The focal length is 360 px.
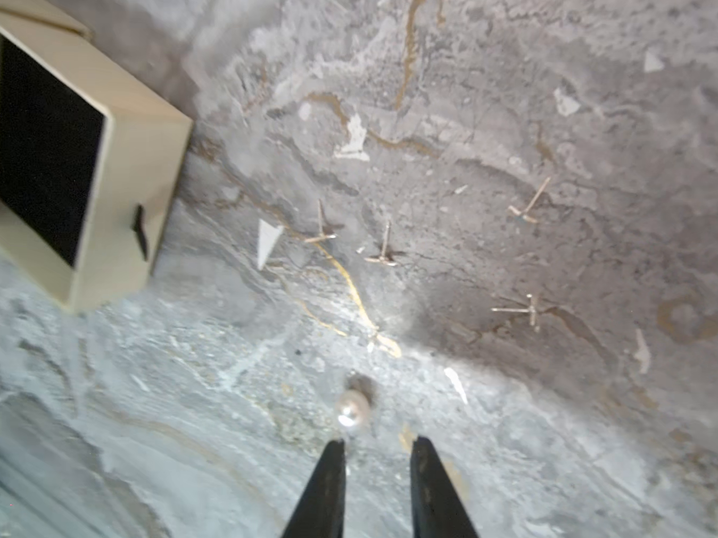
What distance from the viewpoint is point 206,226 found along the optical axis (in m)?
0.15

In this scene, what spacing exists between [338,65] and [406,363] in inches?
3.78

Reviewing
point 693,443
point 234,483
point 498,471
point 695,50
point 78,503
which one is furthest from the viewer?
point 78,503

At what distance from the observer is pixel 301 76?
0.380ft

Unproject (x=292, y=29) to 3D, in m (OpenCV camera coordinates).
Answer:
(-0.021, -0.071, 0.113)

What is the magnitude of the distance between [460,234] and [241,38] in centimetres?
9.4

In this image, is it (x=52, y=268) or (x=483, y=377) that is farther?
(x=52, y=268)

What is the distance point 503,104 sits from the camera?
0.10m

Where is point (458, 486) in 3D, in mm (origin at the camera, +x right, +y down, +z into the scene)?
(38, 76, 134)

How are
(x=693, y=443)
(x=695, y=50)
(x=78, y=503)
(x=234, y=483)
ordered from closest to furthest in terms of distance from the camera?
(x=695, y=50), (x=693, y=443), (x=234, y=483), (x=78, y=503)

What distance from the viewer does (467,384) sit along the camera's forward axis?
122 millimetres

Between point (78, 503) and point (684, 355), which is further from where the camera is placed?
point (78, 503)

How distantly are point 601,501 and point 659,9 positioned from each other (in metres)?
0.13

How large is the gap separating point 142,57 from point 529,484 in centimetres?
20.2

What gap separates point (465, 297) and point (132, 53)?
149 mm

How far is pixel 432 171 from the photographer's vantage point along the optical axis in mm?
108

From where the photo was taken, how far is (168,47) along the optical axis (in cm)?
13.2

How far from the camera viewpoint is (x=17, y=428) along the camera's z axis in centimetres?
25.3

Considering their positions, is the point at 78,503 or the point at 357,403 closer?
the point at 357,403

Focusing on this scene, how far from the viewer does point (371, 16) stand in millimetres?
103

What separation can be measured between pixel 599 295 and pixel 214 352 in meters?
0.15

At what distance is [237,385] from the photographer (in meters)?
0.16

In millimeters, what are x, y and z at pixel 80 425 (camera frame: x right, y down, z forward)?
(-162, 85, 222)
